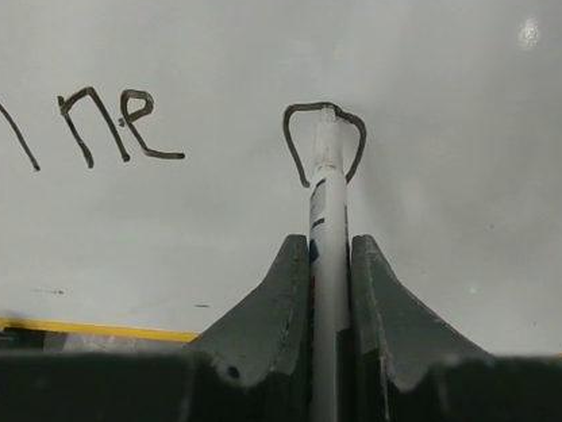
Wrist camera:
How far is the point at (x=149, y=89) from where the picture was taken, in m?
about 0.183 metres

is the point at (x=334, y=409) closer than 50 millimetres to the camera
nope

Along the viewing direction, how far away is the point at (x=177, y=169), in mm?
about 205 millimetres

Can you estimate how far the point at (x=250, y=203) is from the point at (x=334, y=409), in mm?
about 123 millimetres

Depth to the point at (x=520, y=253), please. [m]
about 0.221 metres

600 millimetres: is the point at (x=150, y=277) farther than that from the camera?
nope

